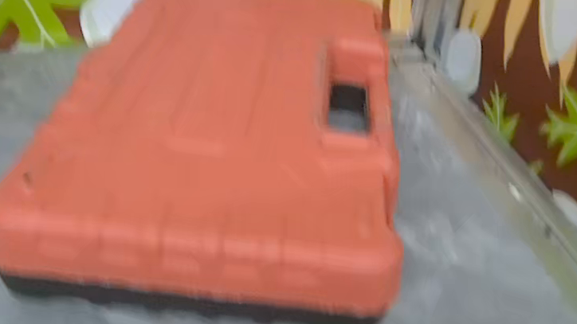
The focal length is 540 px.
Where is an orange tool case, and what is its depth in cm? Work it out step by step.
Pixel: (202, 179)
Edges: (42, 126), (398, 167)
Span in the image = sqrt((398 - 42)**2 + (167 - 126)**2) = 358 px
Real span ~ 18.3 cm
Depth = focal length * real span / span in the image = 540 * 18.3 / 358 = 27.6 cm
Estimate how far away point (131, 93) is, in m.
0.306
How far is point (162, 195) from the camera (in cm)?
24.8
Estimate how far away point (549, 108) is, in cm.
43.9
